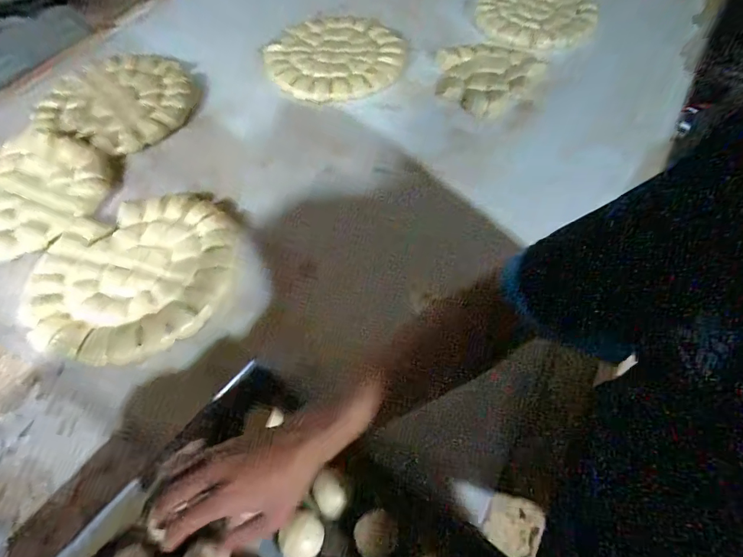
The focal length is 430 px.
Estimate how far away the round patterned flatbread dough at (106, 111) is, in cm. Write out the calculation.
Edges: (33, 125), (184, 64)
Physical size ≈ 31.2 cm
Size in pixels = sqrt((184 - 33)^2 + (125 - 64)^2) = 163 px
Depth = focal length * physical size / size in pixels = 430 * 31.2 / 163 = 82.3 cm
